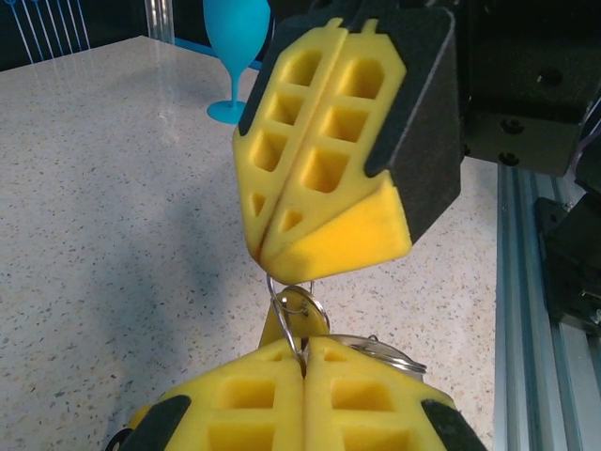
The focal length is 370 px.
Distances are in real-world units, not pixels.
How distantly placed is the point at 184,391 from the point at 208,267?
24.8 centimetres

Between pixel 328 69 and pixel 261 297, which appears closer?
pixel 328 69

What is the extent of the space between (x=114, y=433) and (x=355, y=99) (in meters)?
0.226

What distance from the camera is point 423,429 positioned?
56mm

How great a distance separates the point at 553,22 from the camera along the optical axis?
90 millimetres

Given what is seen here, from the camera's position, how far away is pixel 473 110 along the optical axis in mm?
113

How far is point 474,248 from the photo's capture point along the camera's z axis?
0.375m

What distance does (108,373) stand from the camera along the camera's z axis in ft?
0.757

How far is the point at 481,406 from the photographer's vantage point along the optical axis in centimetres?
24.8

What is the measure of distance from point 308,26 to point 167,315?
231 mm

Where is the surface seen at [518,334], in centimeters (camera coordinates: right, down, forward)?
(18.2, 9.1, 30.2)

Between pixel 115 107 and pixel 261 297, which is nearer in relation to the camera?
pixel 261 297

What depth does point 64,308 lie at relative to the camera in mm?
260

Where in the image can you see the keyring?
(299, 311)

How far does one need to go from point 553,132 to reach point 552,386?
0.249m

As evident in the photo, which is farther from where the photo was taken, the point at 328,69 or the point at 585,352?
the point at 585,352

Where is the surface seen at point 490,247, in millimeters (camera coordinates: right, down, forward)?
(199, 24, 380)

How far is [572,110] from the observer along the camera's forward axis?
9.8cm
